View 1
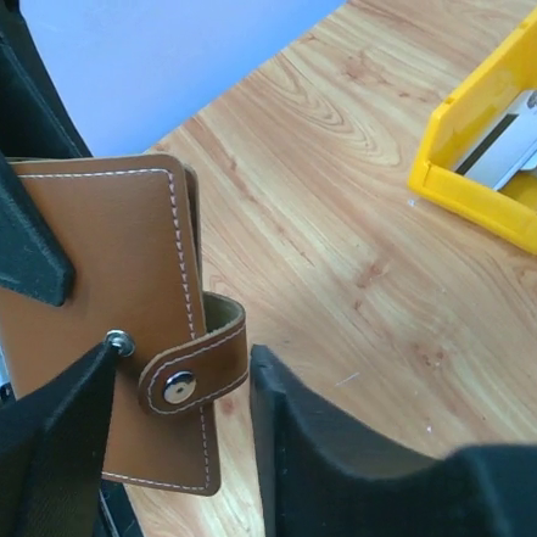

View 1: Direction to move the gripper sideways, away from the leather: right.
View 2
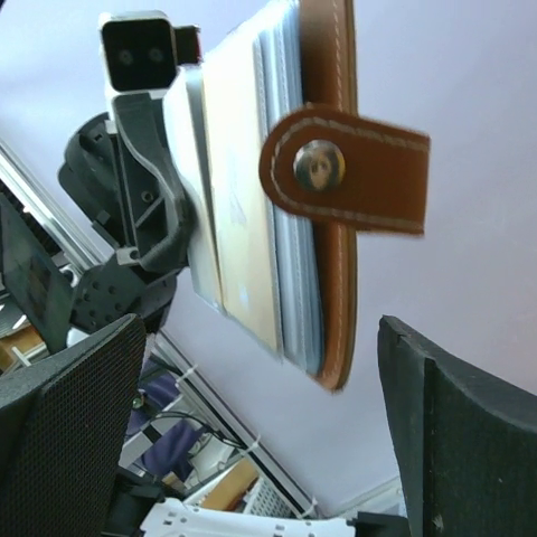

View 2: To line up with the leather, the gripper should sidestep right.
